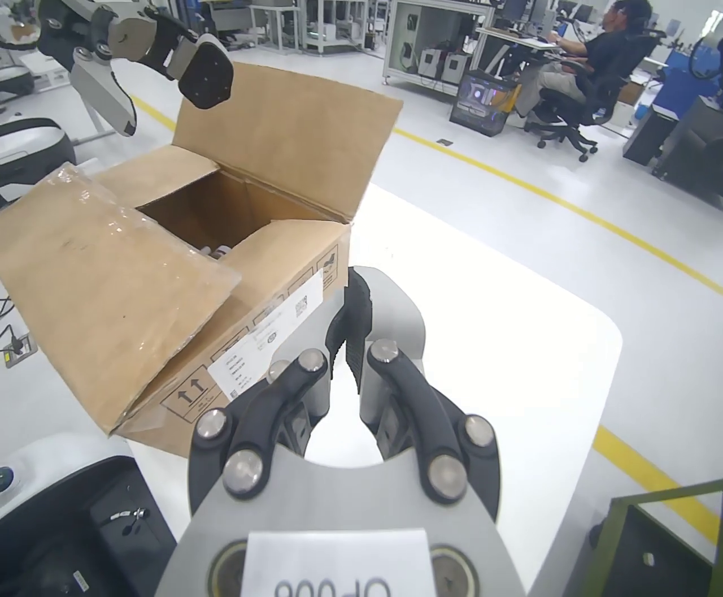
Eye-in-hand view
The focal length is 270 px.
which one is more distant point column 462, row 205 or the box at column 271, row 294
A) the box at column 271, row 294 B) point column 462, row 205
B) point column 462, row 205
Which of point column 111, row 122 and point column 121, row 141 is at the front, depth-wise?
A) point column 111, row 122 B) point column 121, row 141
A) point column 111, row 122
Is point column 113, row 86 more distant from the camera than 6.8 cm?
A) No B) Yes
B) Yes
